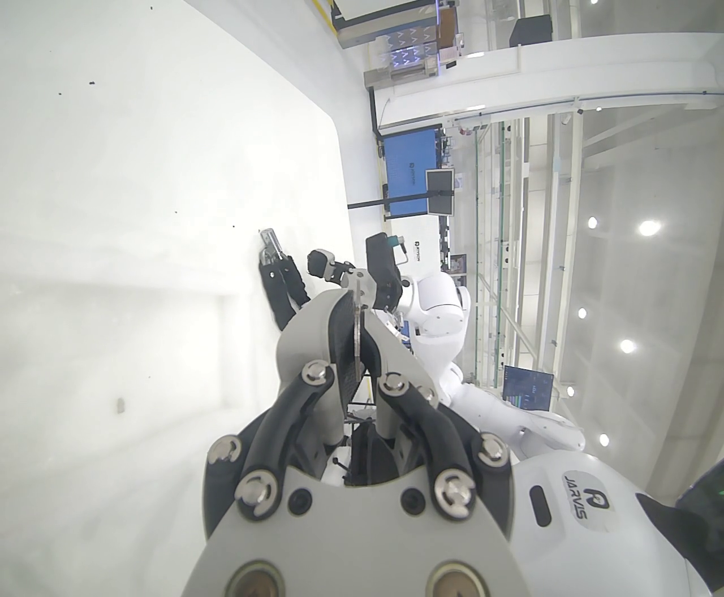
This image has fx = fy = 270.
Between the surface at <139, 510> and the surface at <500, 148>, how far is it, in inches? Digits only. 215.9
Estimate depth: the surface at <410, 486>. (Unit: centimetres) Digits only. 6.1
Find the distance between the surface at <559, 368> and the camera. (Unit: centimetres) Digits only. 420.3
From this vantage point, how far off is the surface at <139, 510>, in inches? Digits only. 7.8
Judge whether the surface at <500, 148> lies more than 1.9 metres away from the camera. yes
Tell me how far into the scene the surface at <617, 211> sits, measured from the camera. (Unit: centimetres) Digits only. 340.2
